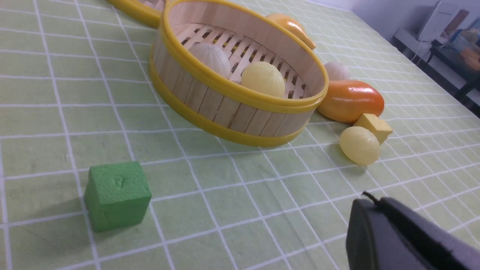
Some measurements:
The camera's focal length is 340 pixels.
If I'm looking through this camera, how far away is the yellow bun @ 359,141? [cm]
41.8cm.
If I'm looking through this camera, how far away is the green cube? [cm]
23.1cm.
If I'm looking through this camera, how far away is the basket @ 252,118? [cm]
35.0cm.
